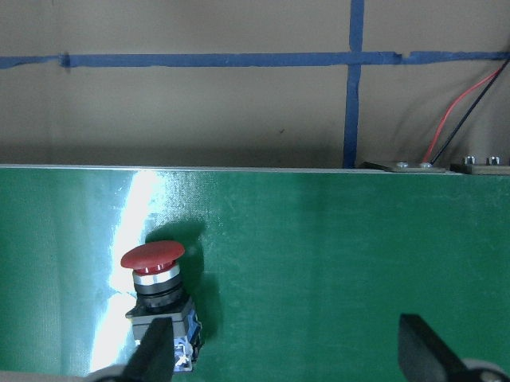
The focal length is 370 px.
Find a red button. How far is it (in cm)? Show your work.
Location: (153, 258)
Edge pixels: (123, 266), (184, 249)
Apparent size = sqrt((184 - 123)^2 + (266 - 249)^2) = 63 px
Real size ≈ 3.9 cm
Distance = focal length * real size / apparent size = 370 * 3.9 / 63 = 22.9 cm
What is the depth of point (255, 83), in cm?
29.9
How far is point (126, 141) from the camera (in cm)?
31.4
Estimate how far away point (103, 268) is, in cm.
25.7
